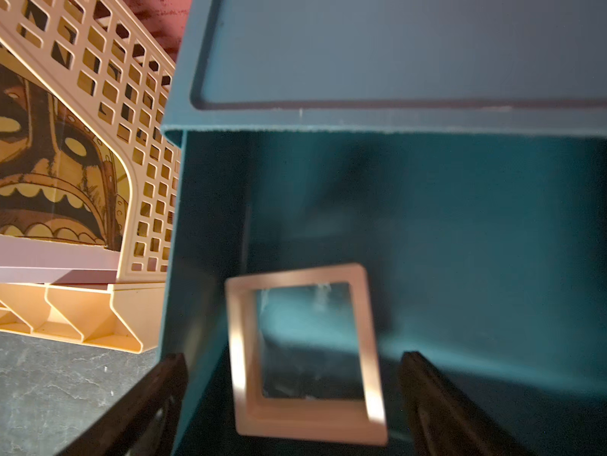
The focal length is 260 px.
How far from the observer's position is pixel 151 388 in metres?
0.073

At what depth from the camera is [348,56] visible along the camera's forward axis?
85 millimetres

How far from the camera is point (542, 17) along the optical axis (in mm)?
76

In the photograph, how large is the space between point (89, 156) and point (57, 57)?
7.7 cm

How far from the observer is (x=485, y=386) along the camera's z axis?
122 mm

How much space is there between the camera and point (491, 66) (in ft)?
0.248

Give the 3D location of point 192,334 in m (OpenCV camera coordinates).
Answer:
(-0.050, 0.044, 0.111)

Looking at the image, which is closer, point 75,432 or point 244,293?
point 244,293

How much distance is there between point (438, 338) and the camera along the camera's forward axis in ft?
0.416

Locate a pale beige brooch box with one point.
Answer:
(303, 418)

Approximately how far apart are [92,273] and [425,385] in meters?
0.304

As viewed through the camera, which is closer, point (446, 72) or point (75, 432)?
point (446, 72)

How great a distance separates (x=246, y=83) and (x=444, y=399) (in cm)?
11.2

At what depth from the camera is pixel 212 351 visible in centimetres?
12.5

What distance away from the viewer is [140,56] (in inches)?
11.07

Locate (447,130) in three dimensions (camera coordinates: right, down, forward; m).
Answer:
(0.039, -0.025, 0.073)

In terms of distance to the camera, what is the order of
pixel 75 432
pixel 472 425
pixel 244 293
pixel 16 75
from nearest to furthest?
pixel 472 425, pixel 244 293, pixel 16 75, pixel 75 432

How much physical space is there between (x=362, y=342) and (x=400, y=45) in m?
0.109
